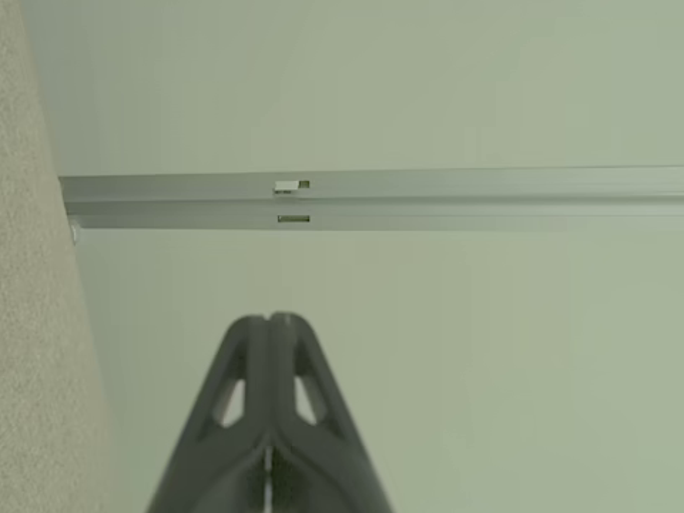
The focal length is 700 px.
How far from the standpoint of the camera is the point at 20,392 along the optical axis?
1.062 feet

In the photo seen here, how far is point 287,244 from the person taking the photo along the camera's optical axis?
28.09 inches

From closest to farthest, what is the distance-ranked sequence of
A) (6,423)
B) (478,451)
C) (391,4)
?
(6,423) < (391,4) < (478,451)

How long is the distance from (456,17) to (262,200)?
0.787 feet

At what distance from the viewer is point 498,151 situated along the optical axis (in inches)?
25.78

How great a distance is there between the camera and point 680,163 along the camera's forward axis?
2.199ft

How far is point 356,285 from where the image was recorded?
733 mm

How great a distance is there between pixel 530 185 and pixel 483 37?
0.15m

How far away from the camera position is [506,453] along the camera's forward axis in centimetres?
83.6

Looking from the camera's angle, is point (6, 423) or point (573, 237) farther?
point (573, 237)

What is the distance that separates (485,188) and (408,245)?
0.09 m

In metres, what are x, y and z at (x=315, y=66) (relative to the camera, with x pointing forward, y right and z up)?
(0.627, -0.024, 0.166)

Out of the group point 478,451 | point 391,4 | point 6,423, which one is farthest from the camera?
point 478,451

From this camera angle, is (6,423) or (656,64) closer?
(6,423)

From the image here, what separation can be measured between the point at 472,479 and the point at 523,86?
473mm

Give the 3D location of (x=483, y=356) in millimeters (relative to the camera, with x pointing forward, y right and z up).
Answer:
(777, 152, -111)

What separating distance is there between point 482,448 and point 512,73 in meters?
0.43

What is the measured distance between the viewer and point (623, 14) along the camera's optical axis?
59.7 cm

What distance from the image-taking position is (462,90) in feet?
2.05

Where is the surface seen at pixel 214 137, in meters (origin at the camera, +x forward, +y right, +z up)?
(0.665, -0.121, 0.113)

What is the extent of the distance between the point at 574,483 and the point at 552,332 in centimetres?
22.4

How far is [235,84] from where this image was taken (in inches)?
25.31
